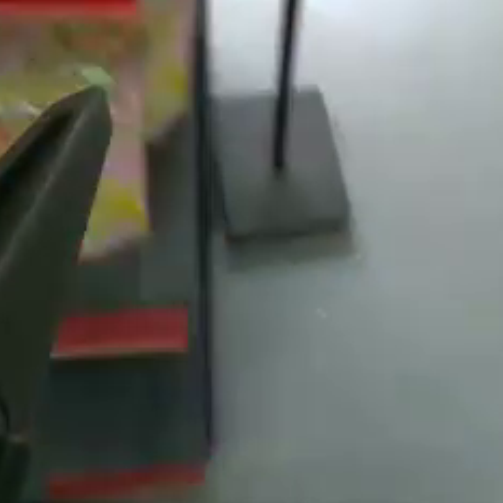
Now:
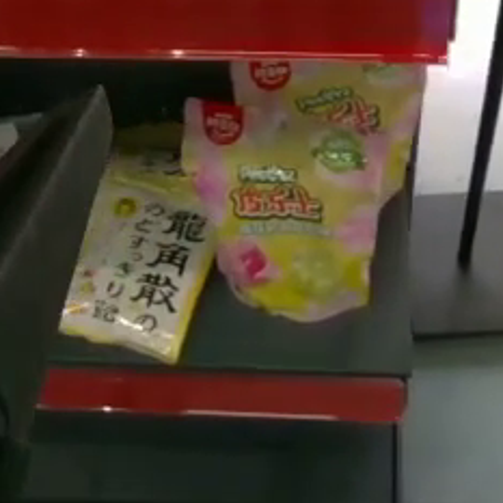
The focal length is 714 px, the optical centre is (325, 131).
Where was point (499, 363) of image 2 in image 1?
[313, 256]
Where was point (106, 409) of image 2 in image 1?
out of view
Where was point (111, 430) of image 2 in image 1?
out of view
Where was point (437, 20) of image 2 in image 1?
out of view
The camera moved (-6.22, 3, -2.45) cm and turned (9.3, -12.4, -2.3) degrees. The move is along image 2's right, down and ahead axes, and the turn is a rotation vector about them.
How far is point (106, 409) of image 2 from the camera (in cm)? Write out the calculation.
Same point in image 1: out of view, so can't triangulate
Depth by eye ≈ 62.9 cm
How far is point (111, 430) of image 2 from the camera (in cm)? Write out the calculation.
Same point in image 1: out of view, so can't triangulate
Depth by eye ≈ 95.5 cm
